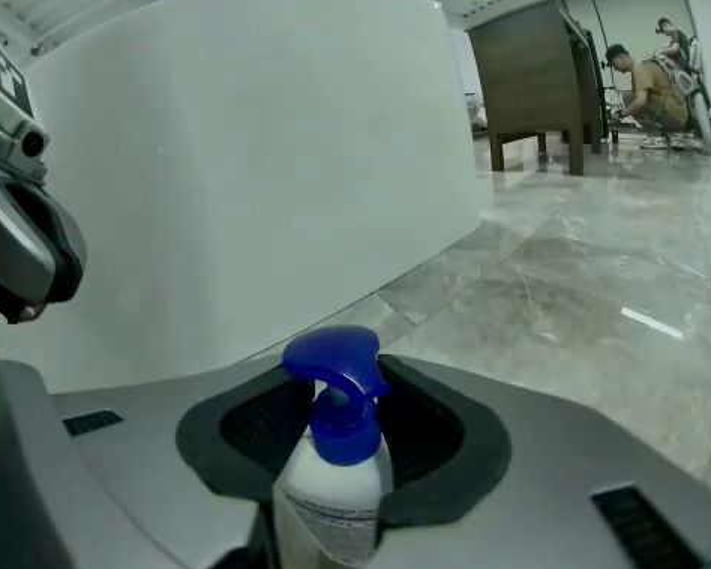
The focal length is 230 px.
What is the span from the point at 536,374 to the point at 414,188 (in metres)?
0.361

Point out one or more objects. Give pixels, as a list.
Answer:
- bottle (329, 499)
- pale label (320, 527)

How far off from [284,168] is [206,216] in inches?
5.09

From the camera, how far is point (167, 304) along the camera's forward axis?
0.914ft

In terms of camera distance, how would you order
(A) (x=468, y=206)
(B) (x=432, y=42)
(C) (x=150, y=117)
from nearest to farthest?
(C) (x=150, y=117) < (B) (x=432, y=42) < (A) (x=468, y=206)

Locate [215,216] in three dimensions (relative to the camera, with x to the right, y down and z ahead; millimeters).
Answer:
(-192, -87, 269)

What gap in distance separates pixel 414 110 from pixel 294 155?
254 millimetres

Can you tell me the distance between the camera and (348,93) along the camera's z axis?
0.281 meters

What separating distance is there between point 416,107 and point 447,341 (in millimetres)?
412

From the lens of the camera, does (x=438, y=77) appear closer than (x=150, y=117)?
No

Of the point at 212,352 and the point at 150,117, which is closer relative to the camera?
the point at 150,117

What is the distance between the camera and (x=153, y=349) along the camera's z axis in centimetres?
28.9

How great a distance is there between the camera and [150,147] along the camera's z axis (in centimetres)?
19.1

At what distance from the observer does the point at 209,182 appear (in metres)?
0.247

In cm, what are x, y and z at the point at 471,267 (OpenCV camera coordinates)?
(23.2, -2.8, 42.8)

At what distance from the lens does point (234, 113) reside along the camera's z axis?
224 mm

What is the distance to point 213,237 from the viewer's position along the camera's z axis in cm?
27.9

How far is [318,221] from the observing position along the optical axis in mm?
344
